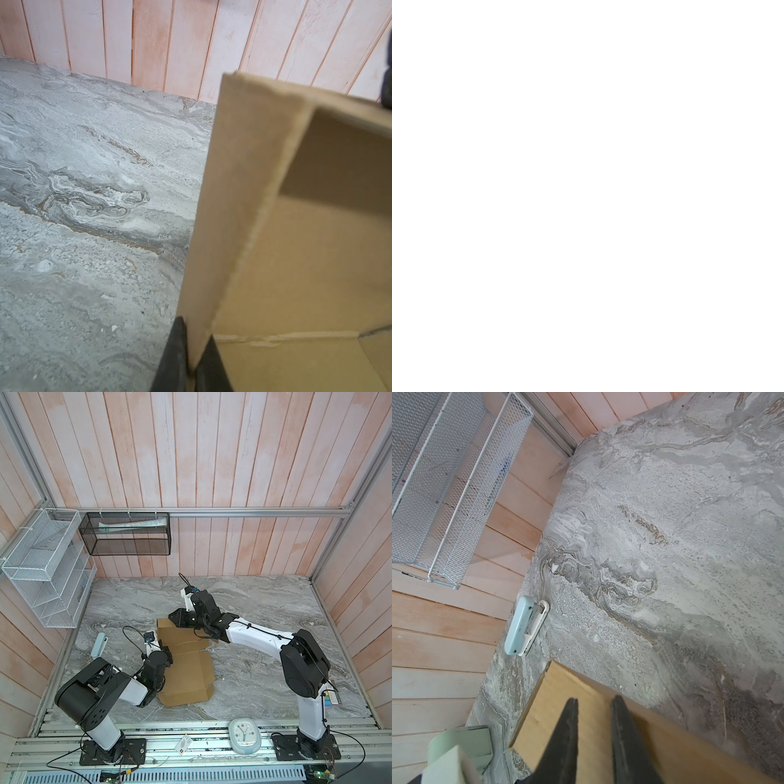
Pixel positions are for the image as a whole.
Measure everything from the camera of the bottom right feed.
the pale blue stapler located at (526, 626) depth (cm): 39.8
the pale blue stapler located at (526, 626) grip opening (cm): 5.2
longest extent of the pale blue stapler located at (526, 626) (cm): 10.1
